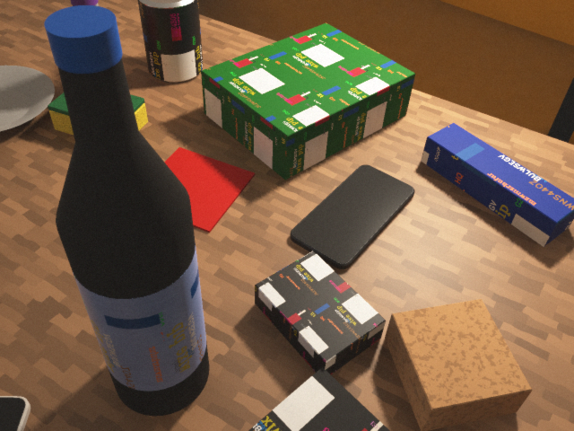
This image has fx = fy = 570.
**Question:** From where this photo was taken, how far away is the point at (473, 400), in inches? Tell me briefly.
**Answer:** Maybe 16.3 inches.

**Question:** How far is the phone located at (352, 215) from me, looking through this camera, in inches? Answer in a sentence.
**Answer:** It's about 23.0 inches away.

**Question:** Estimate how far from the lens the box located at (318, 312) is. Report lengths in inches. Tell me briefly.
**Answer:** 18.6 inches, roughly.

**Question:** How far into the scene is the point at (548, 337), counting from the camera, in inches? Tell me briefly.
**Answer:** 19.6 inches, roughly.

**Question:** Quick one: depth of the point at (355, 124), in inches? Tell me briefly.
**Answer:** Estimated at 25.9 inches.

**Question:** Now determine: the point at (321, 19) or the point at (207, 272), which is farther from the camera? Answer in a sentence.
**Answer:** That would be the point at (321, 19).

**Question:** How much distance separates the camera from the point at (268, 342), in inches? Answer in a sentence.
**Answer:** I'd estimate 19.1 inches.

